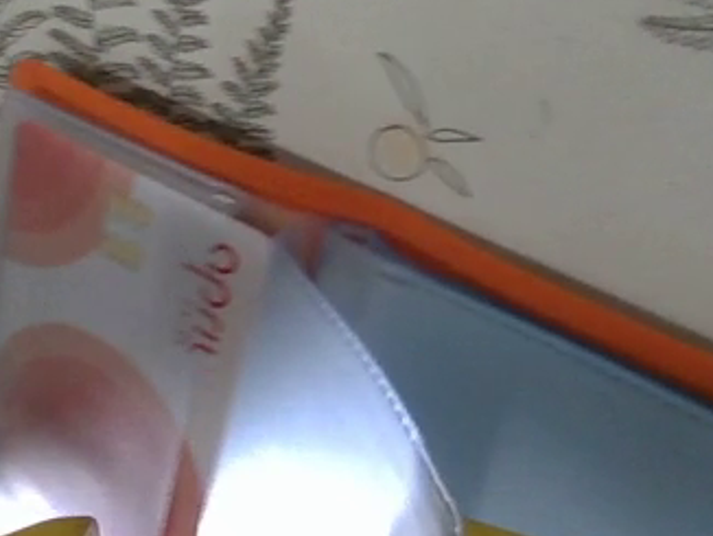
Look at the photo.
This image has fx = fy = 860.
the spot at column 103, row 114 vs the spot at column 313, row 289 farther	spot at column 103, row 114
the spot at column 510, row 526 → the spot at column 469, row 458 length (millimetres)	10
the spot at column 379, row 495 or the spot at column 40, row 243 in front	spot at column 379, row 495
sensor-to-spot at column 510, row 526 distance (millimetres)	115
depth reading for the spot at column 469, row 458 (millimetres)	116
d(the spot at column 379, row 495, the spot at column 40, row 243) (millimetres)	74
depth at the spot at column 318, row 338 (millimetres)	121
